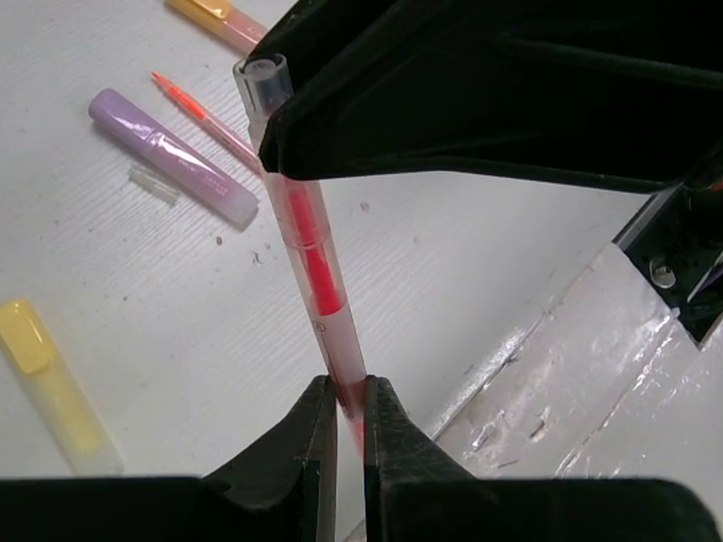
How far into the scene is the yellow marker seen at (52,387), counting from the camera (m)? Roughly 0.304 m from the viewpoint.
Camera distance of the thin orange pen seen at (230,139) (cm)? That's 36.1 cm.
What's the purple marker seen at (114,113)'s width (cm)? My estimate is 2.4 cm.
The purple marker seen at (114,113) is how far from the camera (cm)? Roughly 32.8 cm from the viewpoint.
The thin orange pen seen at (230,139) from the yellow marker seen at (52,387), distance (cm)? 19.6 cm or so.
